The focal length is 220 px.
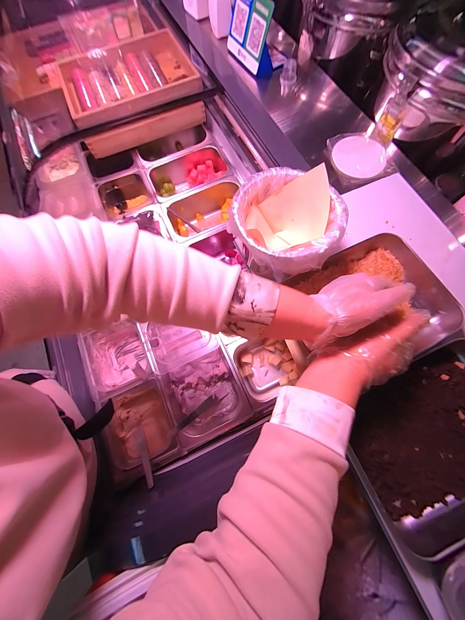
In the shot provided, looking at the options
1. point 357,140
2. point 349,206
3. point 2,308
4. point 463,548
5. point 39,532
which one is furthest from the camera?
point 357,140

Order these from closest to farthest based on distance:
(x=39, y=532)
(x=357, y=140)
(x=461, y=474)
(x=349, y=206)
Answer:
(x=39, y=532) → (x=461, y=474) → (x=349, y=206) → (x=357, y=140)

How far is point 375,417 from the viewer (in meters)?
0.32

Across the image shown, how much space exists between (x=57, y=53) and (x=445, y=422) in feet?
5.08

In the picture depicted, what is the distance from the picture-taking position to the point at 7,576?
15.8cm

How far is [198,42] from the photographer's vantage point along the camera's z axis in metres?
0.76

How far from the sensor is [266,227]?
408mm

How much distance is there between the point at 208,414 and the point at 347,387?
0.44 metres

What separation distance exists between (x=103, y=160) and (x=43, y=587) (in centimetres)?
97.4

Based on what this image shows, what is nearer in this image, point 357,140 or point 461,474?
point 461,474

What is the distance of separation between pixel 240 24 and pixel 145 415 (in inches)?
42.77

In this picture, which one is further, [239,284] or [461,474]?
[461,474]

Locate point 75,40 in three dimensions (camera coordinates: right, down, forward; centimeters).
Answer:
(-65.4, -112.5, 91.8)

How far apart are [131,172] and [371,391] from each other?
0.88 metres

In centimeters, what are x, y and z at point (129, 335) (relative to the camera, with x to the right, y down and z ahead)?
(-29.8, 7.3, 63.6)

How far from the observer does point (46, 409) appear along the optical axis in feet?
0.83

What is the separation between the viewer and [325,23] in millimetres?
617

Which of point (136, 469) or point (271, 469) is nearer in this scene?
point (271, 469)

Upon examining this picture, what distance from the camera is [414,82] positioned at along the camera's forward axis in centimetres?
45.0

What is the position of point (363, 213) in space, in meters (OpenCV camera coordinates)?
(0.274, -0.202, 0.462)

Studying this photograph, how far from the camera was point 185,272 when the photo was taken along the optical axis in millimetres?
221

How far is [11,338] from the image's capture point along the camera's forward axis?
17.3 centimetres

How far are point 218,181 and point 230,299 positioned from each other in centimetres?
62.3
